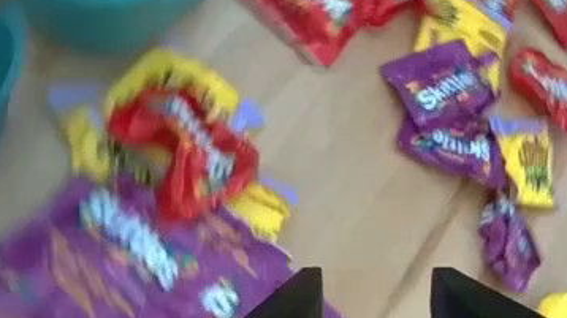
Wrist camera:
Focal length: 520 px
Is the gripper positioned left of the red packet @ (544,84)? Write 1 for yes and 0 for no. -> 1
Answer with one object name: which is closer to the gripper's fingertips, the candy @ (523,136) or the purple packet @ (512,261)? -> the purple packet
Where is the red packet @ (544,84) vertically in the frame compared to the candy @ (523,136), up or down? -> up
